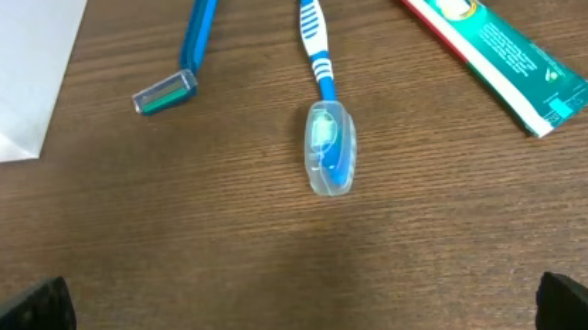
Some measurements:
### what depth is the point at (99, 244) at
around 213 millimetres

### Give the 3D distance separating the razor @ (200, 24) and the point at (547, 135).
around 181 millimetres

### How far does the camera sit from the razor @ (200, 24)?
around 250 millimetres

